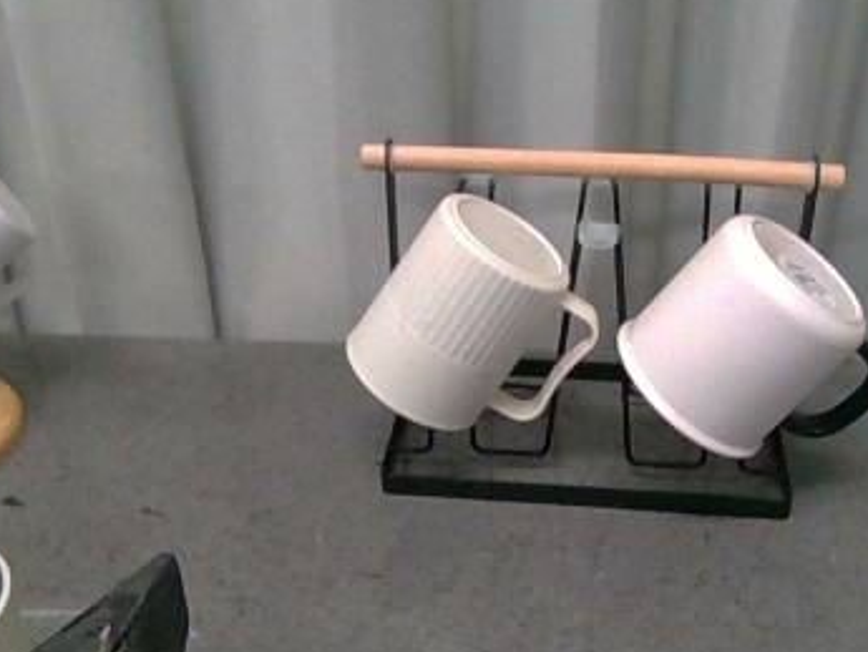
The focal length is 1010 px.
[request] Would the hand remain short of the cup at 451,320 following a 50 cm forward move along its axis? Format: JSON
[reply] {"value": false}
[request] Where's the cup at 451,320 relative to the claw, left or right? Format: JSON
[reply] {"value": "left"}
